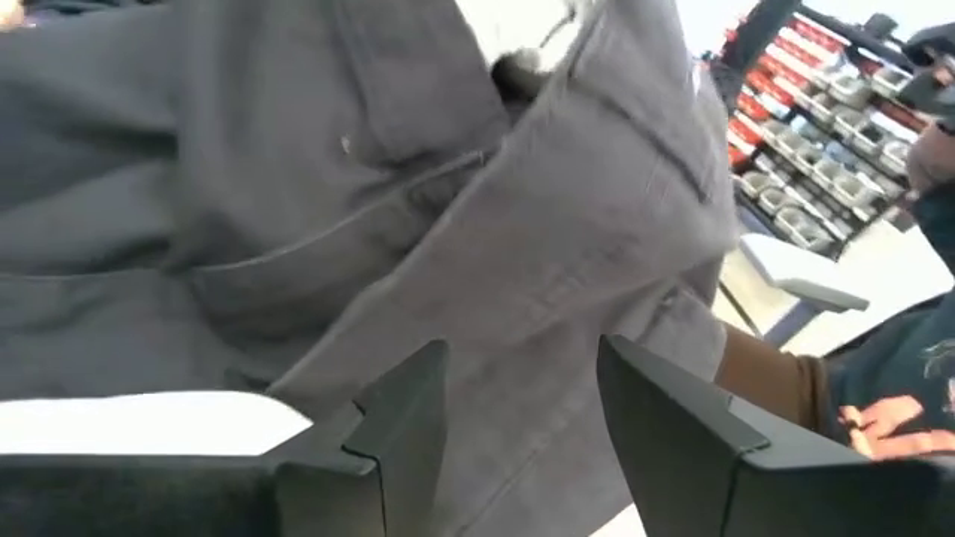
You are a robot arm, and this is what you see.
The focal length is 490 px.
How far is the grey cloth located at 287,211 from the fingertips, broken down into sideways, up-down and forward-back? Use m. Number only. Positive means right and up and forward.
(-0.082, 0.017, 0.077)

